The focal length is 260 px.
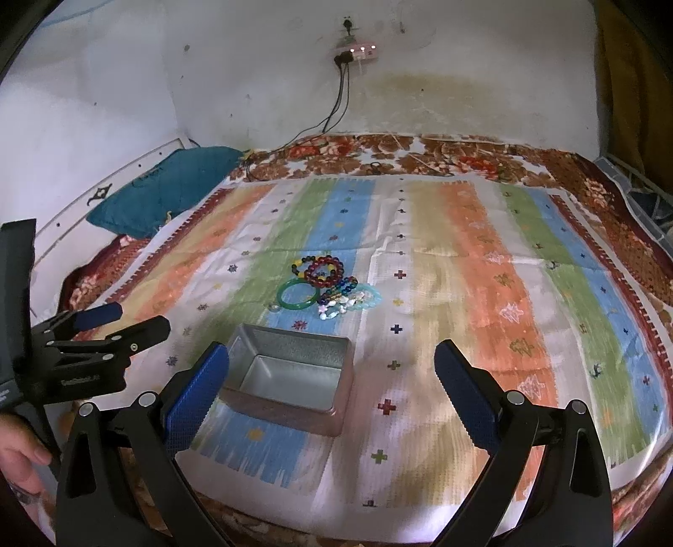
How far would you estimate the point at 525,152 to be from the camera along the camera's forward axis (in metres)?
0.754

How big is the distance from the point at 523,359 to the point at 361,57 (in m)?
1.029

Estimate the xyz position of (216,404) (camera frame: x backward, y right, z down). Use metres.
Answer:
(-0.277, -0.153, 0.166)

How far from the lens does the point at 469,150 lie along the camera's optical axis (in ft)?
2.631

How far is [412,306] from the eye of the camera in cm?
37.6

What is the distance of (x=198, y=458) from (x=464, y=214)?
69.5 cm

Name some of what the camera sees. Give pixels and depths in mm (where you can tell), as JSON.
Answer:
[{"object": "light shell bracelet", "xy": [348, 303]}, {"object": "green bangle", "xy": [297, 296]}, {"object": "dark red bead bracelet", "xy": [324, 269]}, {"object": "open silver metal box", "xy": [290, 374], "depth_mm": 315}, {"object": "striped cloth", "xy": [504, 316], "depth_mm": 332}]

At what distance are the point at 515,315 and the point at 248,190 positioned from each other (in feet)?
2.846

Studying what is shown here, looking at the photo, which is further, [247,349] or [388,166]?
[388,166]

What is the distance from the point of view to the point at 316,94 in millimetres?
885

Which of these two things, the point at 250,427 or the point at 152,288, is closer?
the point at 250,427

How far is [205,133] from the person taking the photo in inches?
42.89

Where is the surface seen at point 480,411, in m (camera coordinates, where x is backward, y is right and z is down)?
(-0.069, 0.049, 0.046)

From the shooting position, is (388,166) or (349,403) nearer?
(349,403)

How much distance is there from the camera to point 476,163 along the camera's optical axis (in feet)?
2.491

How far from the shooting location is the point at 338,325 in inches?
14.60

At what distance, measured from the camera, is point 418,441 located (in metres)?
0.222

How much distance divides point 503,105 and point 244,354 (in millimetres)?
1187
